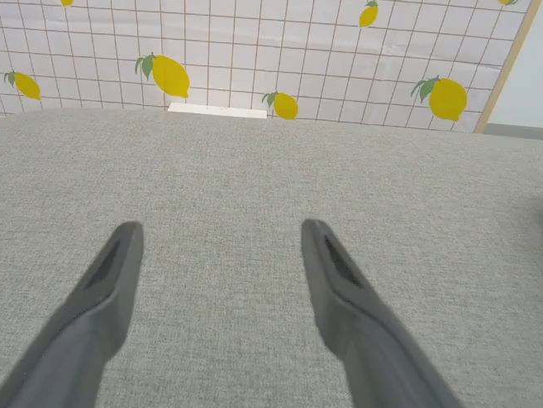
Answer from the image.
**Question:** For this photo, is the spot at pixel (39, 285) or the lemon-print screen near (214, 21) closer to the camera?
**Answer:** The spot at pixel (39, 285)

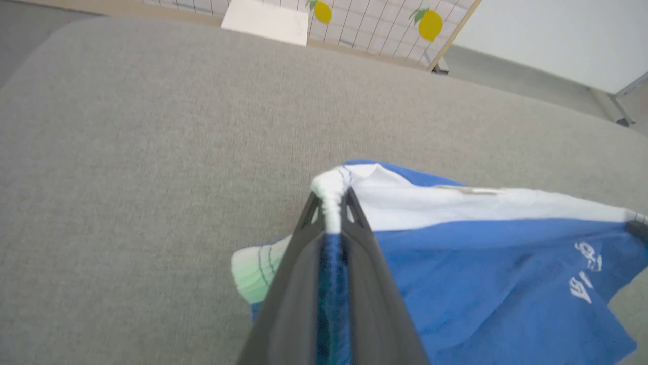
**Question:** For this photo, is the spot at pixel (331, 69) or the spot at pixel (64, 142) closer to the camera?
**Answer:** The spot at pixel (64, 142)

